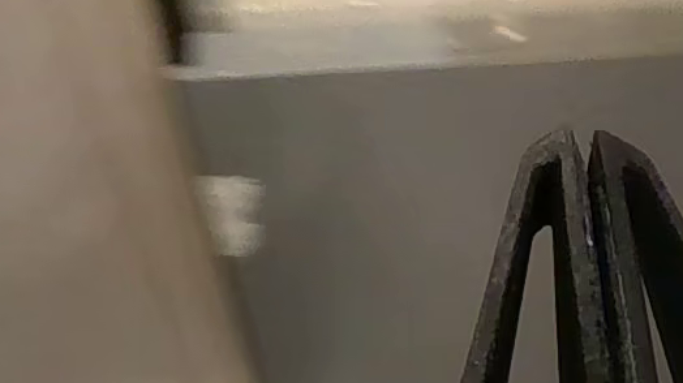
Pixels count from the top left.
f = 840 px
### Determine whether the point at column 529, row 43 is positioned farther from the camera than the point at column 61, row 160. Answer in JSON.
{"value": false}

### Camera distance of the point at column 420, row 318, in mm? Answer in JSON.
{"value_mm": 879}

### What's the range from the camera to the point at column 464, row 327, in mm? Answer in JSON.
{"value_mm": 886}

### Kindly provide the distance between the point at column 529, row 43 and the point at column 269, row 258. In mm, please. Answer in JSON.
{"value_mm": 315}

### Need depth of the point at column 271, row 229 from the camera. In mm, please. Answer in JSON.
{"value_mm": 782}

### How far does the point at column 451, row 173 lie from the point of view of this shot, in mm? Answer in JSON.
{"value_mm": 746}

### Tell me if the point at column 269, row 258 is nearer to the camera than 400 mm. Answer in JSON.
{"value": false}

